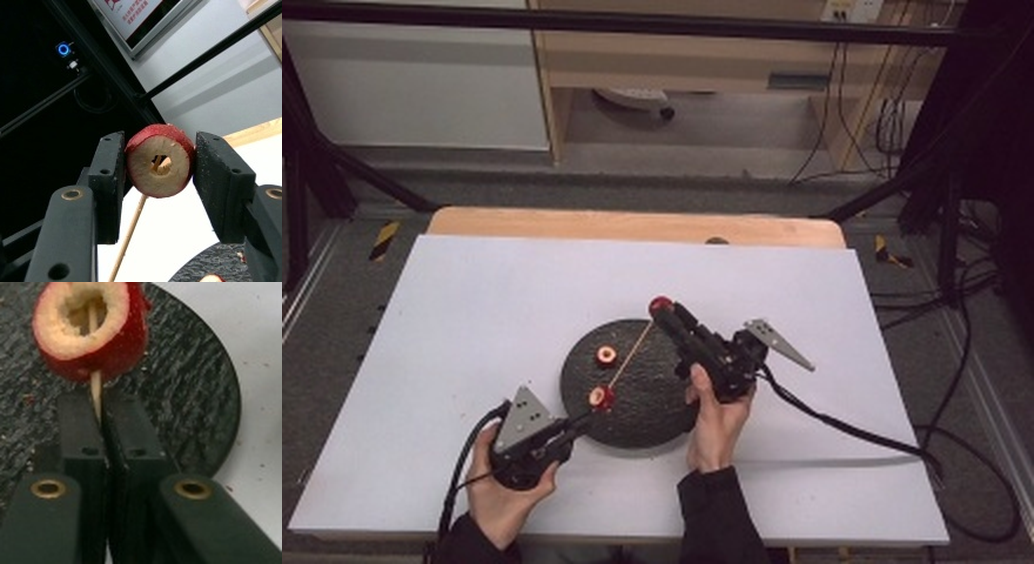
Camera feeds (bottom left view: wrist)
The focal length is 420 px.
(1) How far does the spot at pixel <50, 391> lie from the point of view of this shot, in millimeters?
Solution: ~205 mm
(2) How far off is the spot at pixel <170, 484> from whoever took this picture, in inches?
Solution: ~2.9 in
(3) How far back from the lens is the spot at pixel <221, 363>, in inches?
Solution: ~9.0 in
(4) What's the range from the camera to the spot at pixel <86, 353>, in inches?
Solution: ~3.4 in
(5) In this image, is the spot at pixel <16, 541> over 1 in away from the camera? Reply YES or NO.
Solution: YES
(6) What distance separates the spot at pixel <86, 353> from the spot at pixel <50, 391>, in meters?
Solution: ~0.125 m
